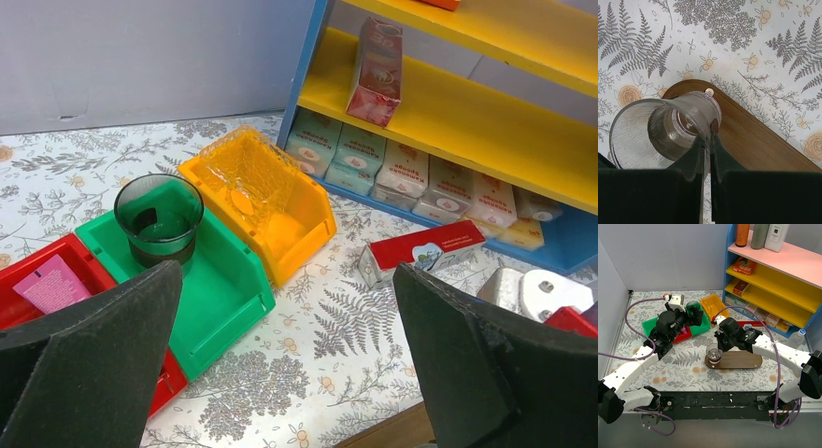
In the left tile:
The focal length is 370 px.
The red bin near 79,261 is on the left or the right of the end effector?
left
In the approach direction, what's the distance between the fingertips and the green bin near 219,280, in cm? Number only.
15.1
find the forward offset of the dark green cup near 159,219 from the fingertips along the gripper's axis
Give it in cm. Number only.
18.9
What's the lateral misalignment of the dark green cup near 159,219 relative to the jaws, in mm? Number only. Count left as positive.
150
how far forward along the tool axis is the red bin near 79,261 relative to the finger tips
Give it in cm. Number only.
11.5
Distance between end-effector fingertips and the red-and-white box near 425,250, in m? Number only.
0.382
